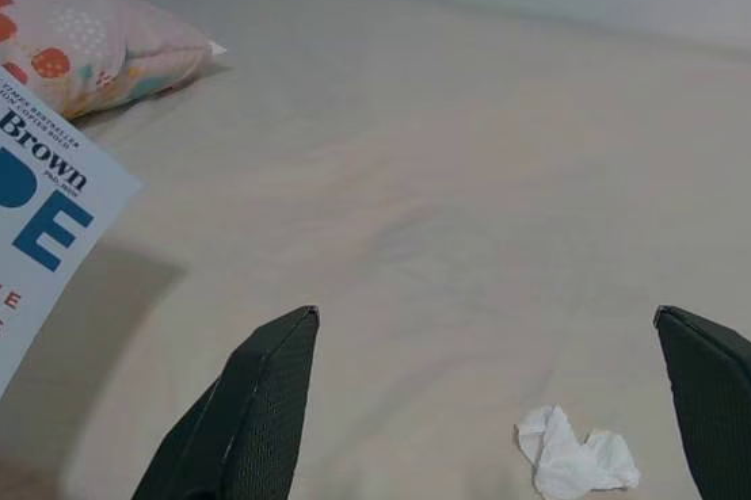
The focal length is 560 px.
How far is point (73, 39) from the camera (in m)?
0.583
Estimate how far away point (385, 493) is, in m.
0.305
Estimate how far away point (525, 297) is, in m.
0.421
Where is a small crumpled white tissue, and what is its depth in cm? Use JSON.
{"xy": [576, 455], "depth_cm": 30.9}
